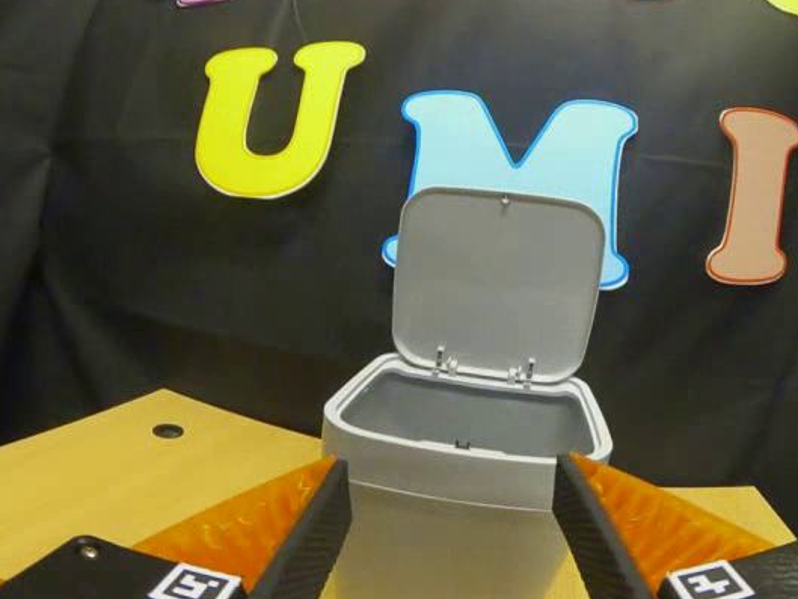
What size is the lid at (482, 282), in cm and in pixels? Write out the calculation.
Real size ≈ 18.2 cm
Edge pixels: (396, 273), (598, 295)
Apparent size = √((598 - 396)² + (295 - 273)²) = 203 px
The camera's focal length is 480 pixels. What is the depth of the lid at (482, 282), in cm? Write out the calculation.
Depth = focal length · real size / apparent size = 480 · 18.2 / 203 = 43.0 cm
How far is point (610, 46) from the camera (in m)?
0.61
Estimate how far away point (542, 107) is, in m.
0.63
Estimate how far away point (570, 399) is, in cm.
40.8
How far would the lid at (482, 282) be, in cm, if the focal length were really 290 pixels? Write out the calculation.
Depth = focal length · real size / apparent size = 290 · 18.2 / 203 = 26.0 cm
